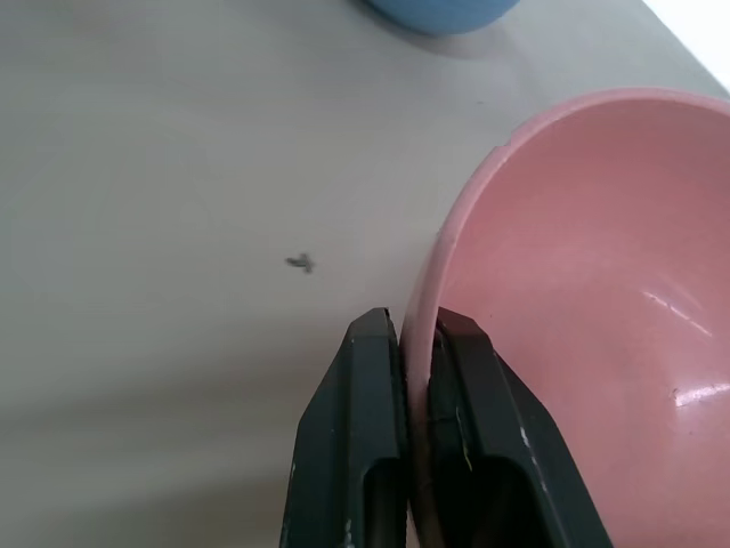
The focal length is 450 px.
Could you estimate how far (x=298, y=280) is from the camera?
156 mm

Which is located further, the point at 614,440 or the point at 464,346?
the point at 614,440

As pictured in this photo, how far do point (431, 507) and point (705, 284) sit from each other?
0.129 metres

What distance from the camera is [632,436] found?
135 millimetres

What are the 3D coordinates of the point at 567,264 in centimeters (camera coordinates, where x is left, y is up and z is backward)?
(-6.3, 0.3, -13.5)

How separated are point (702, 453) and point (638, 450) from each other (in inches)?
0.86

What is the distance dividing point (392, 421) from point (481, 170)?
4.4 cm

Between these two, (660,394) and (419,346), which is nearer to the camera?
(419,346)

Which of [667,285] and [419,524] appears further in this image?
[667,285]

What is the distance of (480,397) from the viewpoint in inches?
2.47

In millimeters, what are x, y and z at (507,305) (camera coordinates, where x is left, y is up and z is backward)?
(-42, -9, -128)

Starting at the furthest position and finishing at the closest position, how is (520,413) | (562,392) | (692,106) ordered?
(562,392), (692,106), (520,413)

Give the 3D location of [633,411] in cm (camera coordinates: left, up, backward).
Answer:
(-8.4, -4.2, -13.6)

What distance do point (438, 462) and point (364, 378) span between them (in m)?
0.016

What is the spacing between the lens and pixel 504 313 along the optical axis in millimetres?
128

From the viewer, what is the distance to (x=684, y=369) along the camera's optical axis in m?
0.142

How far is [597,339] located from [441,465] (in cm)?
9.6

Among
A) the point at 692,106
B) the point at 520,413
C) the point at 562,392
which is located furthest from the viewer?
the point at 562,392

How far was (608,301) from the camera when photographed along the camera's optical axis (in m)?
0.139

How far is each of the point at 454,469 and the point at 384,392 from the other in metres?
0.014

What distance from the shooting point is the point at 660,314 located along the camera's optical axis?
0.143 m

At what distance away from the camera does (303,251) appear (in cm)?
16.4

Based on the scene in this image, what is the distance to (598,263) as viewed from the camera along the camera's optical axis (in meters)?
0.137
